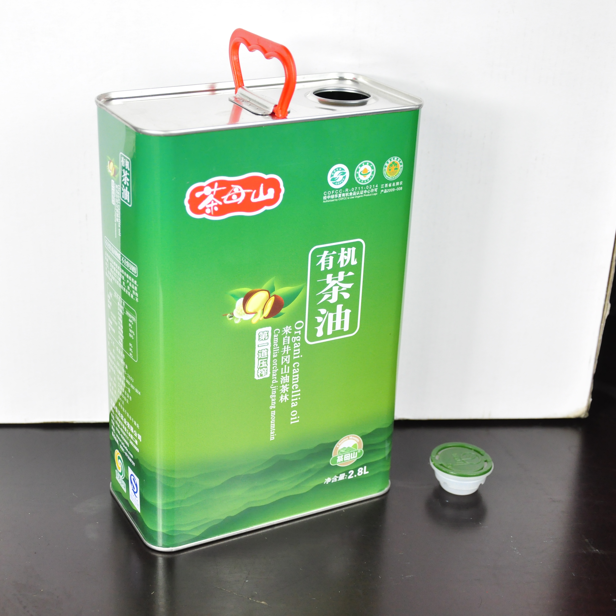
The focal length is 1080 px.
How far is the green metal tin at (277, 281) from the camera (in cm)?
62.4
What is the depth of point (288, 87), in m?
0.564
